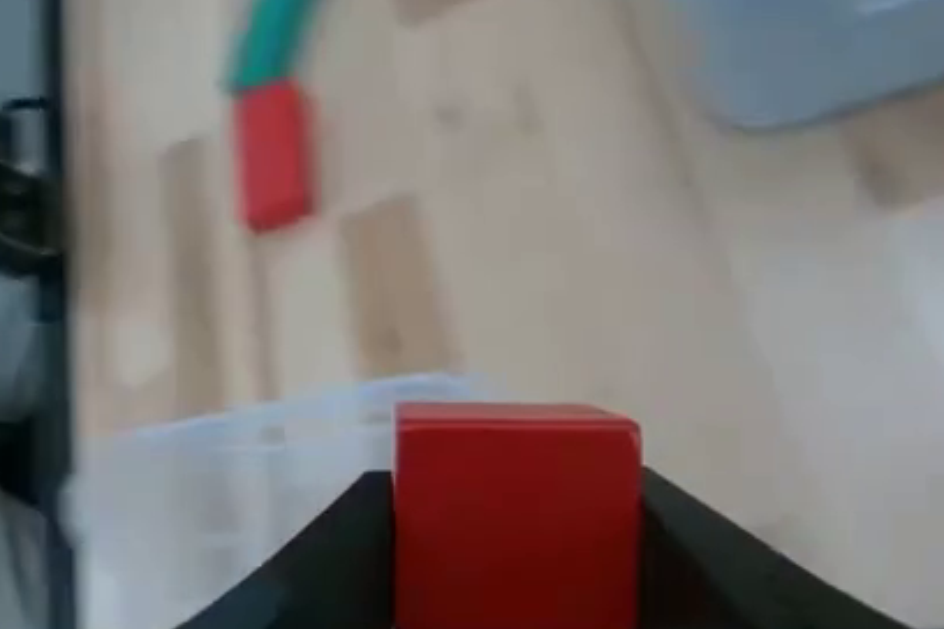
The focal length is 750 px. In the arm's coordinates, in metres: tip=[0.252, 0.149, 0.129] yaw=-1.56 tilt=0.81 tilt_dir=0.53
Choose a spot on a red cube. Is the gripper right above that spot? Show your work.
Red cube: pixel (519, 526)
Going straight down, the gripper lands at: (490, 502)
Error right in the image ≈ 0.011 m
Error up in the image ≈ -0.006 m
Image right, in the arm's axes = (cos(yaw), sin(yaw)) = (cos(-1.56), sin(-1.56)) = (0.011, -1.000)
Image up, in the arm's axes = (-sin(yaw), cos(yaw)) = (1.000, 0.011)
Move = error right · image right + error up · image up = 0.011 · (0.011, -1.000) + (-0.006) · (1.000, 0.011) = (-0.006, -0.011) m
Target = tip + move = (0.252, 0.149) + (-0.006, -0.011) = (0.246, 0.138) m
Length of the move = √((-0.006)² + (-0.011)²) = 0.013 m
Lined up (within 0.02 m)? 0.013 < 0.02, so yes
